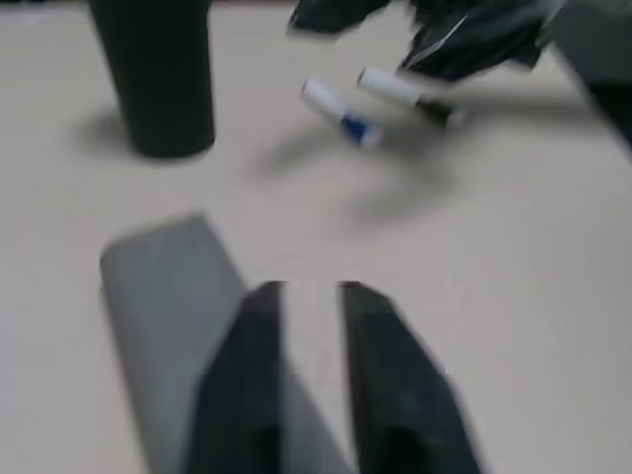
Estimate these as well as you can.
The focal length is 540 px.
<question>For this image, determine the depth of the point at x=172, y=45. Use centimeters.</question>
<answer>30.8 cm</answer>
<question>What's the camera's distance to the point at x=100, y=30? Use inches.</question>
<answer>12.1 in</answer>
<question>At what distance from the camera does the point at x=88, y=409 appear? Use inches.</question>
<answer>8.0 in</answer>
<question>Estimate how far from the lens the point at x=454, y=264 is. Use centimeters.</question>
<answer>27.3 cm</answer>
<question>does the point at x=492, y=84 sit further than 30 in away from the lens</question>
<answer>no</answer>
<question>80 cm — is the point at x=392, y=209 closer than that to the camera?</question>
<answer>yes</answer>
